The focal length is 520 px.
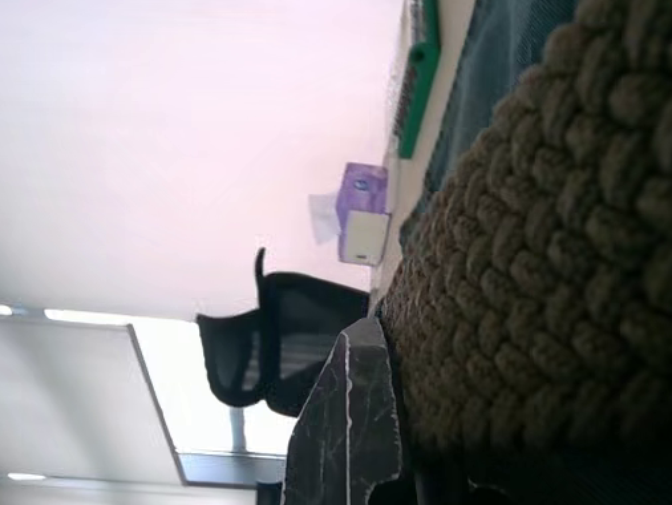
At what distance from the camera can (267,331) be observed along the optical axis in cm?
116.4

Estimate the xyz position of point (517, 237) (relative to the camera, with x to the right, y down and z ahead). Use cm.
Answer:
(2.3, -0.2, 6.4)

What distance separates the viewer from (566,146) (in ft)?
0.21

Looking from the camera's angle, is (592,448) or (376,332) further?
(376,332)

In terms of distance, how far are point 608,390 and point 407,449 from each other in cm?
2.4

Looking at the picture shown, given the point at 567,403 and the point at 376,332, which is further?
the point at 376,332

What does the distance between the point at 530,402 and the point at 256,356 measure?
1.19m

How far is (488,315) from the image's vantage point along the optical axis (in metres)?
0.06

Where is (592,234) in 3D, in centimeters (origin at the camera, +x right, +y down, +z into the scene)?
(3.0, -0.2, 5.9)

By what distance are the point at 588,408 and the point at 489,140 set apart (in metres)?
0.04

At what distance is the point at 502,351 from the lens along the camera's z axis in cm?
6.2

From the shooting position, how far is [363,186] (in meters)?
0.76

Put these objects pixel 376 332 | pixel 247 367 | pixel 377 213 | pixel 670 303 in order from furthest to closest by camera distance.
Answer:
1. pixel 247 367
2. pixel 377 213
3. pixel 376 332
4. pixel 670 303

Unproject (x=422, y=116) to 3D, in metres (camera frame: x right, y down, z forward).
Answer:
(0.090, -0.139, 0.534)

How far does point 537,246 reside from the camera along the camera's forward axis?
6.3 cm

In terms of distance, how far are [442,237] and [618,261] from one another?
24mm

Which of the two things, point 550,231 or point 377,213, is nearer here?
point 550,231

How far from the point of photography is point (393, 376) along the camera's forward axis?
0.240 feet

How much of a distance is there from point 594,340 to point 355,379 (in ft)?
0.10

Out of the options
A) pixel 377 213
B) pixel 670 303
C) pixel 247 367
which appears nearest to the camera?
pixel 670 303

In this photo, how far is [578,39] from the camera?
6.2cm

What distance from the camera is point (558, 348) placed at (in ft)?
0.20
